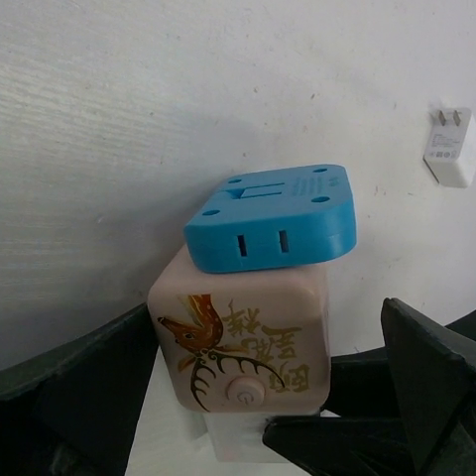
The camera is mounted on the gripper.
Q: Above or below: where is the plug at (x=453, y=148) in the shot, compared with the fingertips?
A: Above.
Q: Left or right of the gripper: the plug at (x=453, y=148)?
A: Right.
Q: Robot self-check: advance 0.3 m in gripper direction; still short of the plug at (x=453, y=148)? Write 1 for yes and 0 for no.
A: 0
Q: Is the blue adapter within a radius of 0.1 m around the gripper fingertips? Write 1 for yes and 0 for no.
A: 1
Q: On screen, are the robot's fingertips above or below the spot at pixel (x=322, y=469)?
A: Above.
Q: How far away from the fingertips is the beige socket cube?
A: 0.030 m.
